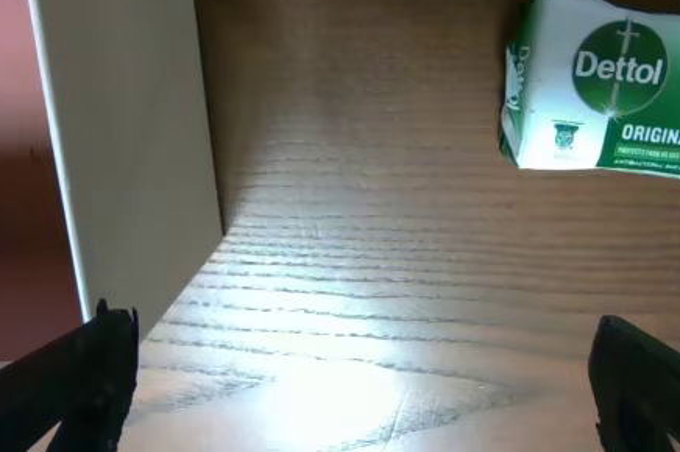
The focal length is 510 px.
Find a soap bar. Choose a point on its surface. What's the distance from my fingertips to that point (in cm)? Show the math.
Where the fingertips would meet: pixel (360, 354), depth ≈ 9.5 cm
Soap bar: pixel (655, 105), depth ≈ 15.0 cm
Ahead = object depth - fingertip depth = 15.0 - 9.5 = 5.5 cm
Right of the fingertips ≈ 8.8 cm
Down from the fingertips ≈ -5.4 cm
Straight-line distance = √(ahead² + right² + down²) = √(5.5² + 8.8² + (-5.4)²) = 11.7 cm
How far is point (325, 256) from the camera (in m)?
0.19
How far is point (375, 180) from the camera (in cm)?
18.8
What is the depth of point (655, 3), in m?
0.17
